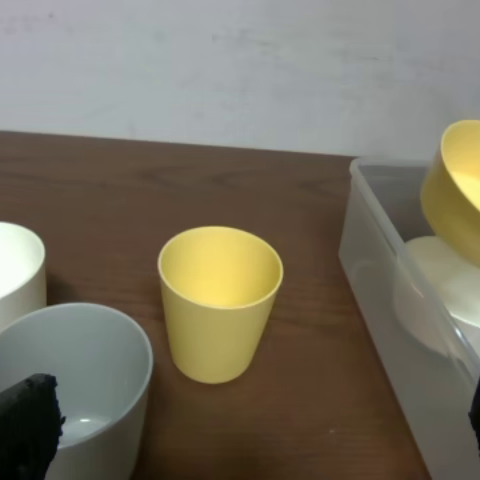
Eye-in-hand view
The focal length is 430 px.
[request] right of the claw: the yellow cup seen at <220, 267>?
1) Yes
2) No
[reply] 2
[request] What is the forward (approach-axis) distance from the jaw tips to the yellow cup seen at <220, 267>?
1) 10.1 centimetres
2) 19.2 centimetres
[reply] 2
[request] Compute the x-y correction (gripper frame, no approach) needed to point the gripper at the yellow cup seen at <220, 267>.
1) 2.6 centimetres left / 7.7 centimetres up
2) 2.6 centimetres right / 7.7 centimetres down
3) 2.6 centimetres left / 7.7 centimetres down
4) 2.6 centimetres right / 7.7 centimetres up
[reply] 3
